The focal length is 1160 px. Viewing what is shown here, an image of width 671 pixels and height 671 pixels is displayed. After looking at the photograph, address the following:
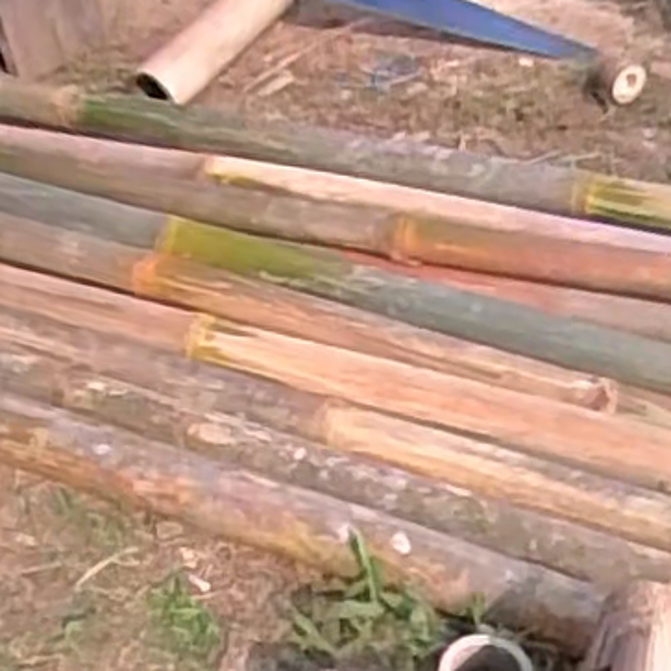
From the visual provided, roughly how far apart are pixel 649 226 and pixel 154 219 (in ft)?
1.78

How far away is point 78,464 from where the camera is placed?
1067 mm

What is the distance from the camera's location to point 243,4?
1.88 metres

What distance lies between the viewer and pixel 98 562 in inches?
40.88

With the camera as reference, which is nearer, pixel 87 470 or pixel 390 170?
pixel 87 470

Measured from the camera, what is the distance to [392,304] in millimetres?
1214

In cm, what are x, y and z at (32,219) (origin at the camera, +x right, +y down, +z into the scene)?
(-33.6, -12.9, 132.5)

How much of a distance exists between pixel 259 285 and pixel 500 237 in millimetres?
260

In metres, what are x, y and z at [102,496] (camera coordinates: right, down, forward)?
(-0.214, 0.149, 1.083)

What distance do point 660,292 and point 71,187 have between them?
0.70 meters

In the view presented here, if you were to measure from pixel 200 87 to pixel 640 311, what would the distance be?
833 millimetres

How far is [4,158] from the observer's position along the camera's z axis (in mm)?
1455

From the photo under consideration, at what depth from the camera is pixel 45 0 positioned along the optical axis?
1860 mm

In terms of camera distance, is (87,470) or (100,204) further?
(100,204)

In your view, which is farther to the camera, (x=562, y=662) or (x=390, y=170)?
(x=390, y=170)

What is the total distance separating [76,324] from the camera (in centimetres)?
124.3

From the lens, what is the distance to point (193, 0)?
214.0 cm

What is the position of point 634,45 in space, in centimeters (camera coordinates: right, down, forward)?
(48.2, -46.6, 184.8)

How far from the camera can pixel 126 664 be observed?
962 mm

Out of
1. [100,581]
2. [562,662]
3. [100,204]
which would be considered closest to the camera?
[562,662]

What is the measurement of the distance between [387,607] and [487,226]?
0.46 m

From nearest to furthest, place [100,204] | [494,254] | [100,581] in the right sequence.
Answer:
[100,581] → [494,254] → [100,204]

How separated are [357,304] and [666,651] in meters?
0.59
